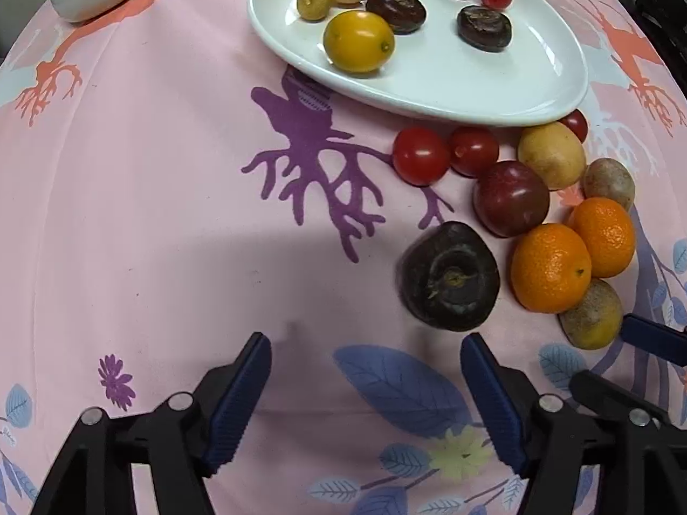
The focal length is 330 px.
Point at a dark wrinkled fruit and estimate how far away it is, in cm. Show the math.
Pixel: (447, 279)
Edges: (418, 240), (482, 323)
Size in the image = √((482 - 418)² + (323 - 240)²) = 105 px
Physical size ≈ 4.8 cm
Distance = focal length × physical size / size in the image = 330 × 4.8 / 105 = 15.1 cm
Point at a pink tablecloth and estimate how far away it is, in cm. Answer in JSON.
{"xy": [148, 231], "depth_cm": 14.9}
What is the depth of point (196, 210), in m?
0.16
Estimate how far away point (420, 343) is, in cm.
15.2
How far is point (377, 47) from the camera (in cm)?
15.5
